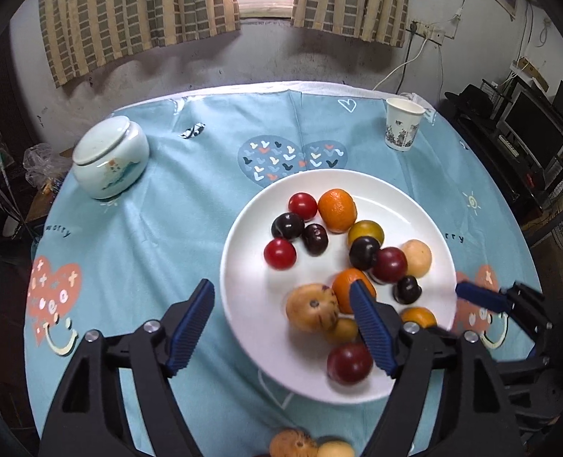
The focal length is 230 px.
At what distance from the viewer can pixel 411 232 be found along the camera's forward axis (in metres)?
0.248

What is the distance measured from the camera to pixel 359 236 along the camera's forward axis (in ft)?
0.712

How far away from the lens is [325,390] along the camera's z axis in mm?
150

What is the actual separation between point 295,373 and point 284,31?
1.011 meters

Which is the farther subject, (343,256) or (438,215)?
(438,215)

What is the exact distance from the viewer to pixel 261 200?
0.239 metres

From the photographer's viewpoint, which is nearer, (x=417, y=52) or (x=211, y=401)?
(x=211, y=401)

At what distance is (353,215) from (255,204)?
0.342 feet

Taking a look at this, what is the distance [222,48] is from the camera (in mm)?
664

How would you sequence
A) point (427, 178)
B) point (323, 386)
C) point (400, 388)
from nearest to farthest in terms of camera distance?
point (400, 388), point (323, 386), point (427, 178)

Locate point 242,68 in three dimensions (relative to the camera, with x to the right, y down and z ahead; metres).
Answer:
(-0.163, -0.668, 0.760)

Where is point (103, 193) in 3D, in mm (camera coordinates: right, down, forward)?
(-257, -49, 248)

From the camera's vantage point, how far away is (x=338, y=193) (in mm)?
229

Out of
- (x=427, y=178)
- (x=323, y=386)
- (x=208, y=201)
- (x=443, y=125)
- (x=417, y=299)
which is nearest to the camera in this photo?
(x=323, y=386)

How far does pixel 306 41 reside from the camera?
67.8cm

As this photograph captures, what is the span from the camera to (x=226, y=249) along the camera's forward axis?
0.204 metres

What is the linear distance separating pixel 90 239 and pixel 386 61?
1.199 m

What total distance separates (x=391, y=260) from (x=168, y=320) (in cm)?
19.3

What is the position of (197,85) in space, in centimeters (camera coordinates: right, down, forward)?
(-36.6, -61.9, 78.8)

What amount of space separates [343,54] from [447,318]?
101.7cm

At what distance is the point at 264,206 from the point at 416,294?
0.186m

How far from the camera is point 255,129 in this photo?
35.2 centimetres

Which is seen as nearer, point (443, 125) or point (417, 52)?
point (443, 125)
